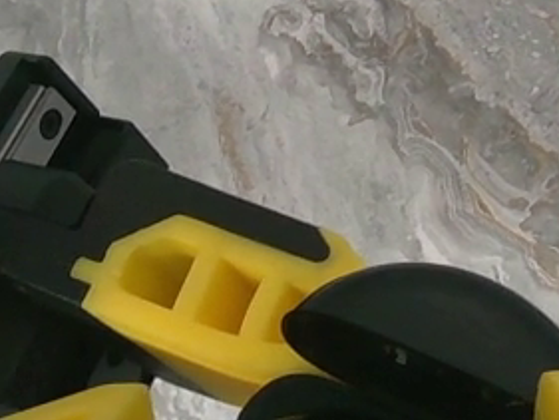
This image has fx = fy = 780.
Input: Which is at a greater distance from the camera, the spot at (26, 142) or the spot at (305, 285)?
Output: It would be the spot at (26, 142).
Input: The spot at (186, 265) is how far from the camera?
Output: Looks like 12.9 cm.
Input: depth from camera for the spot at (454, 279)
Output: Depth: 10.4 cm.
Input: Quick one: depth of the spot at (132, 413)?
Output: Somewhere near 8.9 cm.
Input: Need depth of the spot at (339, 323) from the camera.
Output: The depth is 10.3 cm.
Input: Please report the distance between the lens and the spot at (166, 419).
Output: 43.1 cm or so.
